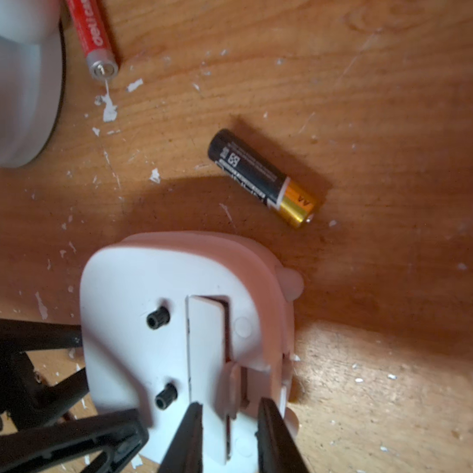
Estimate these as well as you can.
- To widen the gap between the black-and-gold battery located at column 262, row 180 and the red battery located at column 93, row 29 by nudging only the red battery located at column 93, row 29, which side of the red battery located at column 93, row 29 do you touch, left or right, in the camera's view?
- right
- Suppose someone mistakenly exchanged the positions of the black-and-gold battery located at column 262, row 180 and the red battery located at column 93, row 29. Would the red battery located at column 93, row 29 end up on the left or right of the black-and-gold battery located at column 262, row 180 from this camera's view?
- right
